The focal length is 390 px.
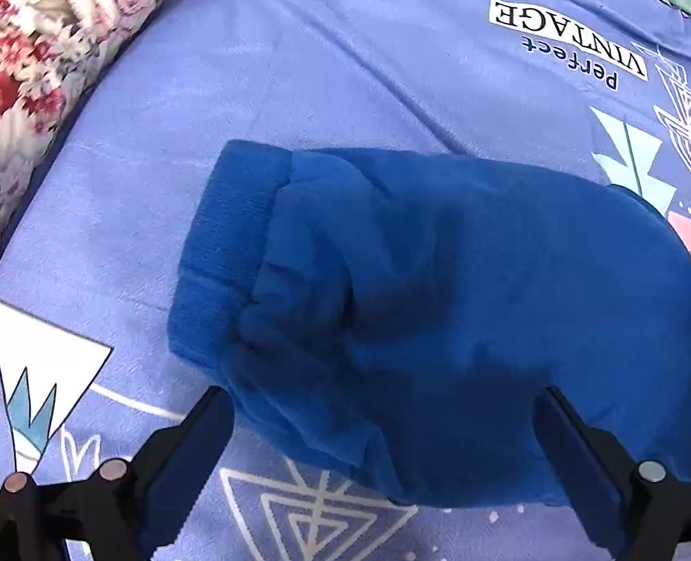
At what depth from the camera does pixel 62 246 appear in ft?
0.626

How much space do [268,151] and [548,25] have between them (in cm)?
28.7

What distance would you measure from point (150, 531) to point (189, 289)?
0.345ft

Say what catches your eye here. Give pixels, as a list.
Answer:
- blue-and-red fleece pants (445, 309)

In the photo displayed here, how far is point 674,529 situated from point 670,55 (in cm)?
51.8

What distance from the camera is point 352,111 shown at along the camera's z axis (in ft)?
0.780

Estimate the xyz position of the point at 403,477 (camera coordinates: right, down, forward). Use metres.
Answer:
(0.021, 0.077, 0.139)

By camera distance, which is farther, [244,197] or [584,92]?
[584,92]

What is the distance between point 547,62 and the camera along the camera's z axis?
26.0cm

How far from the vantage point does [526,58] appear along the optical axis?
0.260 metres

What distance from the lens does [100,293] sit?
7.38 inches

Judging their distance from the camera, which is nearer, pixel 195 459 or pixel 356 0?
pixel 195 459

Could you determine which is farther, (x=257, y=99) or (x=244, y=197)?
(x=257, y=99)

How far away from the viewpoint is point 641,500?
5.7 cm

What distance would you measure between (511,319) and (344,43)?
223mm

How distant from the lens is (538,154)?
0.791 feet

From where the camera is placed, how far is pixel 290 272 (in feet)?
0.506

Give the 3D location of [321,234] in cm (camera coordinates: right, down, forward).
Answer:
(-1.0, -1.8, 15.6)
